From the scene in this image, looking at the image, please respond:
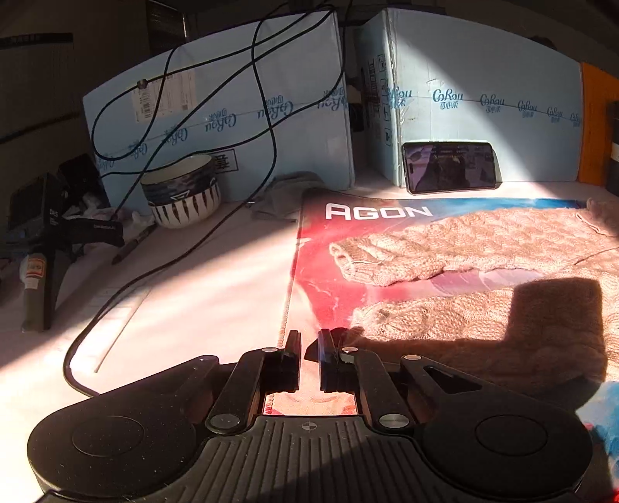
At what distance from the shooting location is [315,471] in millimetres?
46

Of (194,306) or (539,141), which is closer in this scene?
(194,306)

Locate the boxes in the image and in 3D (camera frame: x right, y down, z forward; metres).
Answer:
(484, 116), at (0.273, -0.236, 0.348)

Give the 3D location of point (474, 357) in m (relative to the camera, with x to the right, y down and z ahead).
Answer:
(0.097, 0.054, 0.146)

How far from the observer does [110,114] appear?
37.2 centimetres

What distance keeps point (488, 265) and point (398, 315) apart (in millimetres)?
99

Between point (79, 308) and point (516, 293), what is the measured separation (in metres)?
0.42

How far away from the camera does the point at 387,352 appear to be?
16.2 centimetres

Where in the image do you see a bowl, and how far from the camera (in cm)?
[182, 197], 35.0 cm

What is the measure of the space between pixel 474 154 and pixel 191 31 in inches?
166.27

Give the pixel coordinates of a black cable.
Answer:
[186, 252]

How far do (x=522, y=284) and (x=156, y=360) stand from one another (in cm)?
28.8

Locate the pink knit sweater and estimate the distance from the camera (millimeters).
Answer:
(484, 248), 228 millimeters

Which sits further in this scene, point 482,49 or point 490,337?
point 482,49

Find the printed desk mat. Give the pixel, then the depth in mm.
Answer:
(348,279), 230 mm

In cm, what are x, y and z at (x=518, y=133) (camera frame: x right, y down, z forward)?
(35.8, -23.0, 36.1)

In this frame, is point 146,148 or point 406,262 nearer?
point 406,262

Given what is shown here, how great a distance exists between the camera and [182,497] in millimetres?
35

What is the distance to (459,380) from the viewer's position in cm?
7.6

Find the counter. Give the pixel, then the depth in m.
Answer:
(174, 310), 0.232 m

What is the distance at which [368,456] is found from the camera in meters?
0.05

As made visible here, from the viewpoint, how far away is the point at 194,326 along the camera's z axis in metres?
0.21

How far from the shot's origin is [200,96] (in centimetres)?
36.1
